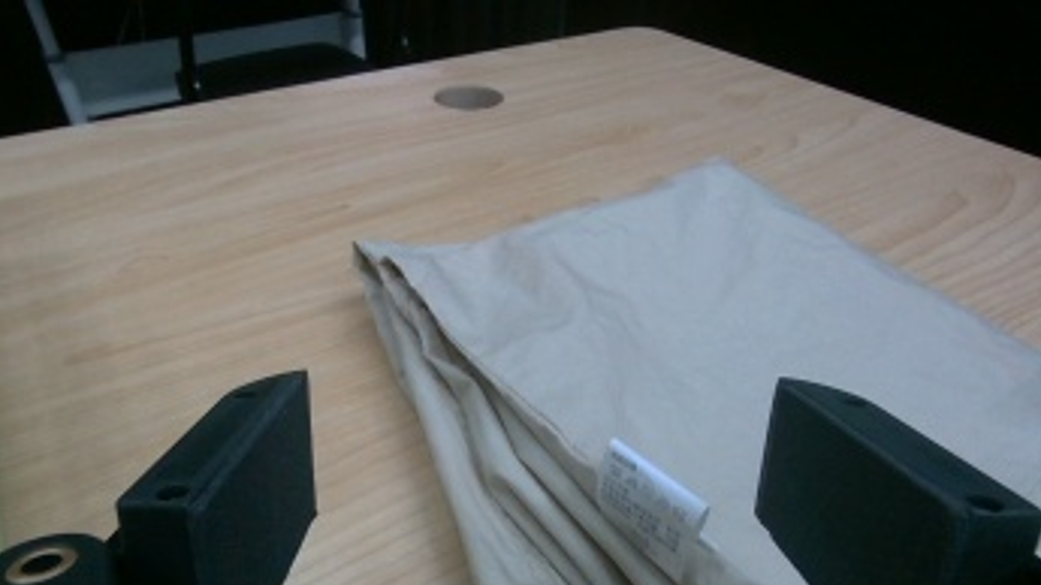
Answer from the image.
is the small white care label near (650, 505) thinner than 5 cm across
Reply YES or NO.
YES

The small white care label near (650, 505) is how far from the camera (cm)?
14.3

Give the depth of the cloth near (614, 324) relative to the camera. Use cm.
21.3

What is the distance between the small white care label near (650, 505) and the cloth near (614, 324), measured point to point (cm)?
8.3

